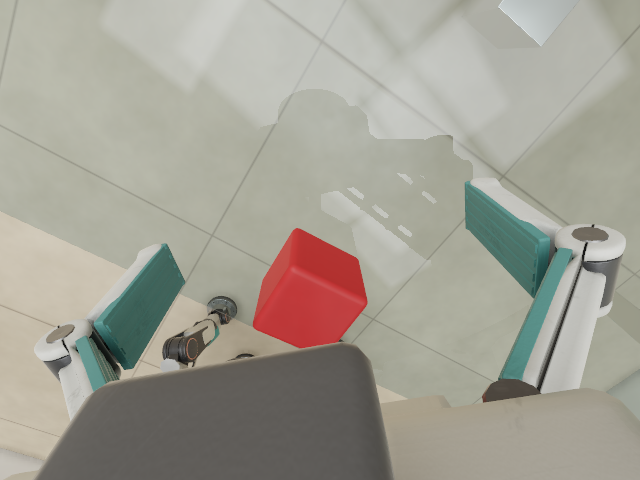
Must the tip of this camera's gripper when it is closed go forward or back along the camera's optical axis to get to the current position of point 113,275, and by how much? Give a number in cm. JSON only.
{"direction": "forward", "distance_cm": 92.7}

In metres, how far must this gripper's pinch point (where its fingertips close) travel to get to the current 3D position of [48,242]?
1.184

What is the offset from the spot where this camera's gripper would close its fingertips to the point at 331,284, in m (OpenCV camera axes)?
(0.007, 0.022, -0.022)

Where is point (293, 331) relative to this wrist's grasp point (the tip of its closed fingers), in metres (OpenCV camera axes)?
(-0.010, 0.045, -0.012)

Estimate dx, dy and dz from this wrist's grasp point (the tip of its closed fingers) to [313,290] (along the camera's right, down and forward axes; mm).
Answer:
(-1, 24, -23)

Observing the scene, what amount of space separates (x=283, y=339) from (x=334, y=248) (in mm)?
52

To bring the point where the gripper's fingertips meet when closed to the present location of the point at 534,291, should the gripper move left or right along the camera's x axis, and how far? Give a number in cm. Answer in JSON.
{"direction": "right", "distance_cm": 7.5}

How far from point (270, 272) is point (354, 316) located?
50 millimetres

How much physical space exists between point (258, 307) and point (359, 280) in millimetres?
49

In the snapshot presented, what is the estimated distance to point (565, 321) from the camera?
86 mm

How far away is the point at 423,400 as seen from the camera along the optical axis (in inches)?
2.29

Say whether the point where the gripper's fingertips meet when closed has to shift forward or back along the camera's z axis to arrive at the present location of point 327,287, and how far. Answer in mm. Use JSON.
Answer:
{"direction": "back", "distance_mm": 23}

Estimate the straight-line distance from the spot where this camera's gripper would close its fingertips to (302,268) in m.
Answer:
0.030

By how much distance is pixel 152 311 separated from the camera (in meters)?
0.150

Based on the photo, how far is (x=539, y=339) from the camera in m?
0.078

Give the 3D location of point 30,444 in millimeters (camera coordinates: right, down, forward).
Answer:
(-1223, 864, 1484)

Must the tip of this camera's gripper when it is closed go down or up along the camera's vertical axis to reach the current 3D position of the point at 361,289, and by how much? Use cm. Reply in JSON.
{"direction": "down", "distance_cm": 2.5}

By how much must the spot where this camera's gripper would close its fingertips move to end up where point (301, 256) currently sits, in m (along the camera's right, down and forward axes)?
(-0.006, 0.010, -0.018)

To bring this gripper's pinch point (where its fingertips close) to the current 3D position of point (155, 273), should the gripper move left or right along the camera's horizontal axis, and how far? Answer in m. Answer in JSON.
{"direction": "left", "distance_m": 0.072}

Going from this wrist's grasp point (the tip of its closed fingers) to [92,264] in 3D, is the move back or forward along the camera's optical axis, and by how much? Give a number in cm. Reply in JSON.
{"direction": "forward", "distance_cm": 90.7}
